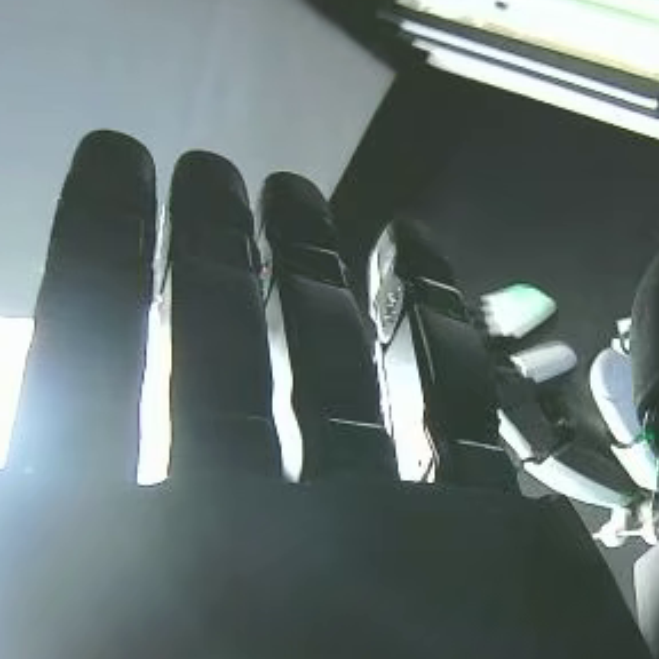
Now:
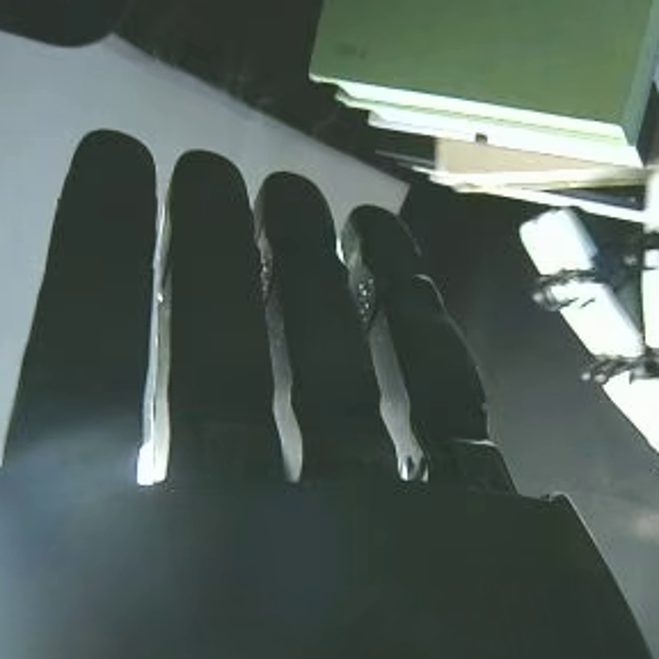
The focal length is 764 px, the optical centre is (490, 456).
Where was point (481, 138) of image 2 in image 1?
[500, 7]
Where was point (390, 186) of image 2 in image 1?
[378, 73]
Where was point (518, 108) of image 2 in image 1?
out of view
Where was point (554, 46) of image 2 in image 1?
out of view
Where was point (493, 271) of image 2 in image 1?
[466, 188]
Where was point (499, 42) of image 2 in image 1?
out of view
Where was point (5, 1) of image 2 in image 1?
out of view
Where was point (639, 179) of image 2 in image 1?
out of view
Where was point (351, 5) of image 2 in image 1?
out of view
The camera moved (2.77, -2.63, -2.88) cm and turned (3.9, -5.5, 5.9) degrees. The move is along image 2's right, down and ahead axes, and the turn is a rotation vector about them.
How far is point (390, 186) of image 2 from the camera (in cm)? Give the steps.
In image 1: (378, 73)
Lens distortion: small
With the camera's turn undone = (378, 73) rotated by (-3.9, 5.5, -5.9) degrees = (420, 149)
Parallax in y = 149 - 186 = -37 px
Pixels from centre = 149 - 456 = -307 px
Depth = (focal length * move down - pixels from centre * move ahead) / parallax = (764 * (-2.63) - (-307) * (-2.88)) / (-37) = (-2009.32 - 884.16) / (-37) = -2893.48 / (-37) = 78.2 cm
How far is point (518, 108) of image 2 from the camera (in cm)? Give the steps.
In image 1: out of view, so can't triangulate
Depth ~ 36.9 cm
